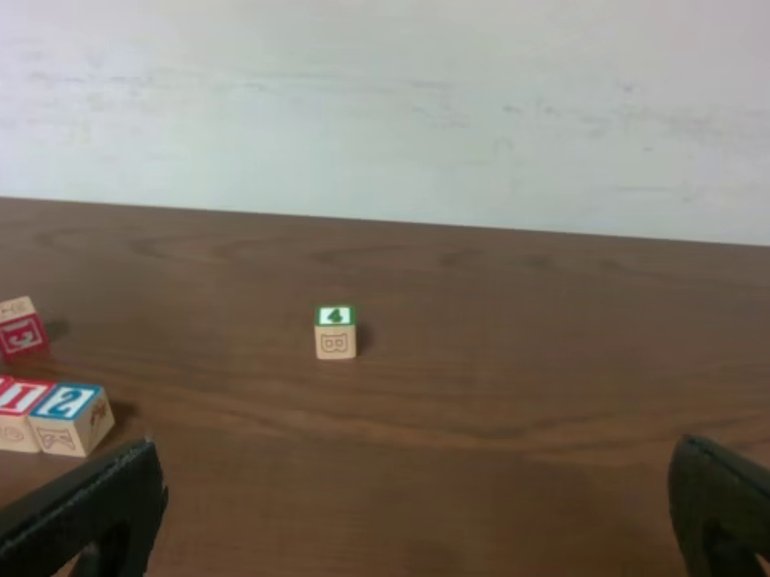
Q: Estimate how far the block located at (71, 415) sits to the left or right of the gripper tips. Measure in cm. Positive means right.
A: -19.1
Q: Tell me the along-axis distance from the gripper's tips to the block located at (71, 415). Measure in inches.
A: 6.4
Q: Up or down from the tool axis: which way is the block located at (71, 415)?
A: down
